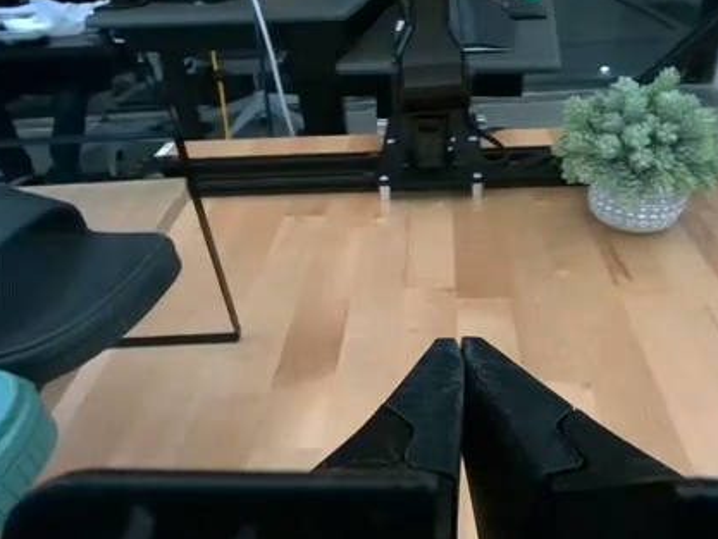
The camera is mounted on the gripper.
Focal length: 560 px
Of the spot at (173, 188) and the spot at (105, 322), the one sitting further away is the spot at (173, 188).
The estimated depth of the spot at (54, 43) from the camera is 178.4 cm.
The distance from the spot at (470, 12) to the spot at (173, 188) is 84.2 cm.
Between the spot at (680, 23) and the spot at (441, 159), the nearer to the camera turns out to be the spot at (441, 159).
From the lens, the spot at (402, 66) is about 56.8 cm away.
